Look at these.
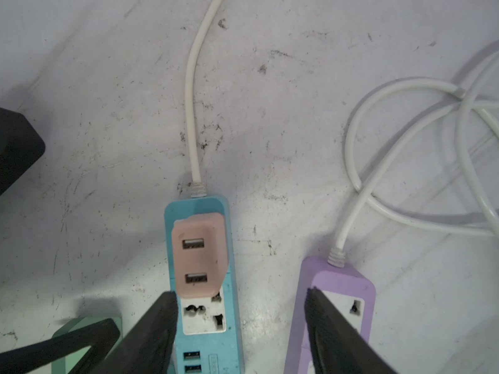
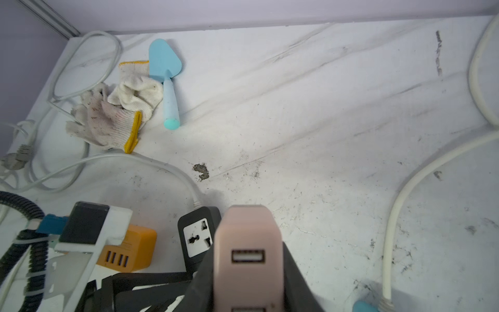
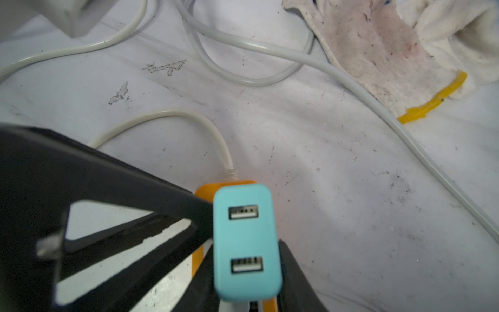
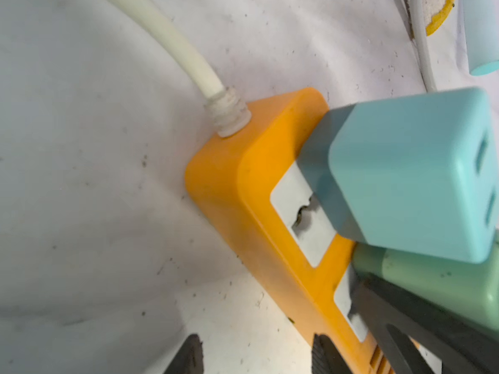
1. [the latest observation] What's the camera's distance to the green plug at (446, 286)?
approx. 8.8 centimeters
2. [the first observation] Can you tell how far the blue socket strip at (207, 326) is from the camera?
approx. 16.5 centimeters
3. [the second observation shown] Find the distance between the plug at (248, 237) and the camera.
approx. 6.5 centimeters
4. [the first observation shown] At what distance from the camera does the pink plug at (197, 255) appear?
approx. 11.9 centimeters
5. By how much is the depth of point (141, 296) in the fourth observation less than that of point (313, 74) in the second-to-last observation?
9.4 centimeters
